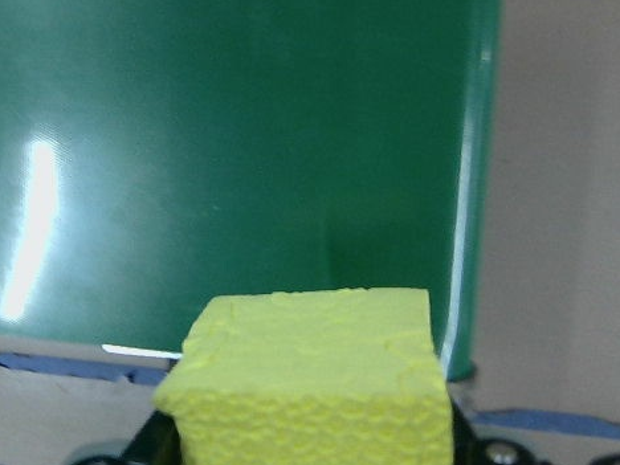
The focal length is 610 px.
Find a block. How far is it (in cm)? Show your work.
Pixel: (310, 388)
Edge pixels: (155, 390), (447, 390)
Apparent span = 447 − 155 = 292 px
True span ≈ 5.9 cm
Distance = focal length × true span ÷ apparent span = 610 × 5.9 ÷ 292 = 12.3 cm
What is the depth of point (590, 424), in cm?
26.6
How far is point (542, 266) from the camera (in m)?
0.260
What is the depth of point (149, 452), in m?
0.115
